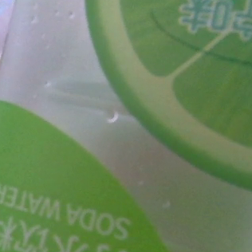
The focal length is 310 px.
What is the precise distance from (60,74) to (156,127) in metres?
0.02

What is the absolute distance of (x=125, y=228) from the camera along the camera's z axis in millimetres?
53

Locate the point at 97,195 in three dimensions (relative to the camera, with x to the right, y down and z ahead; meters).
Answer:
(-0.005, 0.012, 0.054)

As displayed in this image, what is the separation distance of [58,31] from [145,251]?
1.75 inches

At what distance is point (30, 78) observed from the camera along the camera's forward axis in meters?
0.06

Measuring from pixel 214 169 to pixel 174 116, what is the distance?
0.038ft

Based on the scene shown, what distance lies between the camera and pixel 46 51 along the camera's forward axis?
61mm

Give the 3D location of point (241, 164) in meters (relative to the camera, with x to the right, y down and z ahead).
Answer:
(0.020, 0.007, 0.056)

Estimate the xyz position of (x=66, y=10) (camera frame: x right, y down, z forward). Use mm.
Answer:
(-12, -23, 62)

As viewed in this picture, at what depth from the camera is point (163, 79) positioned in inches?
2.29

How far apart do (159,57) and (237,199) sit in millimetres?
29

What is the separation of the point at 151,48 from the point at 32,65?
23mm

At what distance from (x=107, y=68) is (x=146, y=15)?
0.041 ft

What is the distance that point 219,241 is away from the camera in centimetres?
5.4

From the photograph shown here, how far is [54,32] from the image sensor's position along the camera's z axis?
0.06 meters

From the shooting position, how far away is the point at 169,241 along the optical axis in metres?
0.05

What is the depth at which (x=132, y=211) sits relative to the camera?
54 millimetres

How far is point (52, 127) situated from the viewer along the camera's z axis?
57mm
